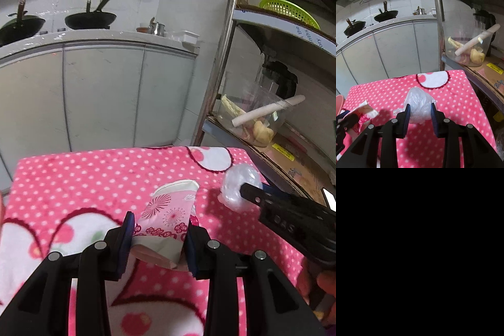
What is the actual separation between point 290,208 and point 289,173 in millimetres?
310

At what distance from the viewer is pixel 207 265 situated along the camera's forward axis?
66 mm

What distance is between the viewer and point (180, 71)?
0.84m

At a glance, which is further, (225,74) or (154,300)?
(225,74)

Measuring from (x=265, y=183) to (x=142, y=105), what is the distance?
2.497ft

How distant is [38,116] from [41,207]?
59.7 centimetres

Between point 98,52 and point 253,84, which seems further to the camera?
point 98,52

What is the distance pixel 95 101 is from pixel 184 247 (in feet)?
2.53

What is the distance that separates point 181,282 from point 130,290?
0.186ft

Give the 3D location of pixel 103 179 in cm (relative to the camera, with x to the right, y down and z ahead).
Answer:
(-10.0, 1.7, 23.3)

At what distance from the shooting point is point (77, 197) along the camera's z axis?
0.20 meters

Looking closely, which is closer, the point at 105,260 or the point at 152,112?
the point at 105,260

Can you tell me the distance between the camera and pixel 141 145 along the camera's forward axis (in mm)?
1054

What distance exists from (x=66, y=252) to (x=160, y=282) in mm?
114

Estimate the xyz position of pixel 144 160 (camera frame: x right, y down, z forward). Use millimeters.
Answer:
(-42, -13, 280)

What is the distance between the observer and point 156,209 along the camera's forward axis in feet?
0.40

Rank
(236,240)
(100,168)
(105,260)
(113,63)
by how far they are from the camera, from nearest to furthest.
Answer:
(105,260) < (236,240) < (100,168) < (113,63)

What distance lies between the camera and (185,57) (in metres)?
0.79

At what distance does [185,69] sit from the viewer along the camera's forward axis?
859mm

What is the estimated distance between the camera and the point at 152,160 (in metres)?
0.29

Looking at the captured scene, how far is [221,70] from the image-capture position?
1.263ft

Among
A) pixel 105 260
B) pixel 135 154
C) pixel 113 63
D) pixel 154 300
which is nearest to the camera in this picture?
pixel 105 260

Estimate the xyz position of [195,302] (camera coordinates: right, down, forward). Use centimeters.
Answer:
(3.4, 14.7, 12.8)
